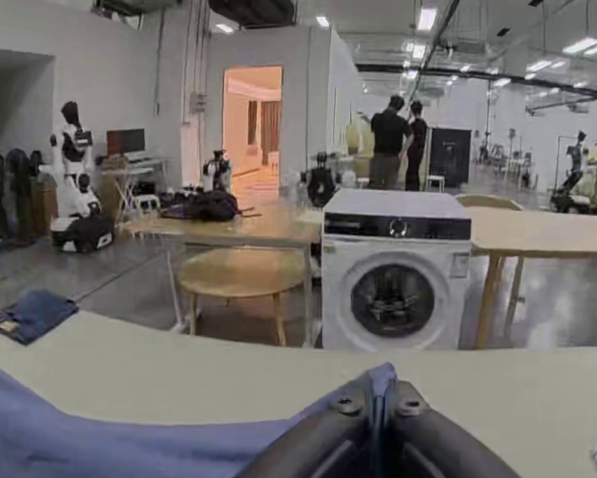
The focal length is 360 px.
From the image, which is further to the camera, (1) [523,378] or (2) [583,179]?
(2) [583,179]

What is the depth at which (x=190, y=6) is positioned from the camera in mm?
5277

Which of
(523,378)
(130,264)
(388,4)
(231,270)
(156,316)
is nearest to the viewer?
(523,378)

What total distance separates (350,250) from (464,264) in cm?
44.9

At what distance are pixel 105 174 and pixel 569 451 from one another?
509.6cm

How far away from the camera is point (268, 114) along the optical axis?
6.692 m

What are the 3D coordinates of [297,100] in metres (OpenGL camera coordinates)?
(-0.085, 2.376, -6.001)

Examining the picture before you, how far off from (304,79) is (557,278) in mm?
5020

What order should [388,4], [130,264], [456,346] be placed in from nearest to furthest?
[456,346] < [130,264] < [388,4]

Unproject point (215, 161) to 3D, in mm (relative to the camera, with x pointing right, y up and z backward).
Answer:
(-865, 772, -3636)

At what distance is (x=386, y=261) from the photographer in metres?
1.355

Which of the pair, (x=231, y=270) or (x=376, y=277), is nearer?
(x=376, y=277)

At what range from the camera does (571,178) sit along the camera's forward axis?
492.7cm

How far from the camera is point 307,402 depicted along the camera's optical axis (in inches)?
29.74

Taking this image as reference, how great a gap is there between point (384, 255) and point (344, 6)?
8.689 meters

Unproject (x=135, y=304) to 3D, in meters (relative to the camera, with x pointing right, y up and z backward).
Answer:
(-1.180, -0.463, -2.444)

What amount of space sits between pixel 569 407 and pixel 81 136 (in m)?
4.270

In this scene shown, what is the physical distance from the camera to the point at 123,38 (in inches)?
198.84

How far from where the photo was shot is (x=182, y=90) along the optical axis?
5.648m

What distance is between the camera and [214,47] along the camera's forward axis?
602.5 centimetres

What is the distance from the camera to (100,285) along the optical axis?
274.8 centimetres

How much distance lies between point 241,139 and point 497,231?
6.144 meters

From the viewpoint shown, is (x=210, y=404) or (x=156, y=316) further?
(x=156, y=316)
